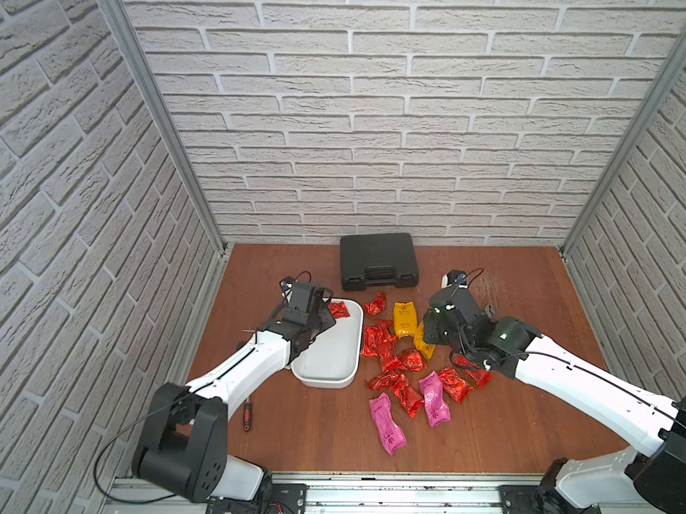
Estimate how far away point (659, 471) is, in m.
0.419
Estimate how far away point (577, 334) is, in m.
1.026
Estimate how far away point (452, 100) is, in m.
0.893
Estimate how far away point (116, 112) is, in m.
0.767
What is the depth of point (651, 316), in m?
0.890
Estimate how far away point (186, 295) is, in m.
1.070
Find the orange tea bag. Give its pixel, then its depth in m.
(402, 312), 1.026 m
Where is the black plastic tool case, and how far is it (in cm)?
(367, 259), 117.7 cm
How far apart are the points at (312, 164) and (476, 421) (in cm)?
80.9
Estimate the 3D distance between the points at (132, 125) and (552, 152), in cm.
105.3
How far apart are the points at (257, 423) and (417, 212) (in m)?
0.758
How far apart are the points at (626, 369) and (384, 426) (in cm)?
68.3
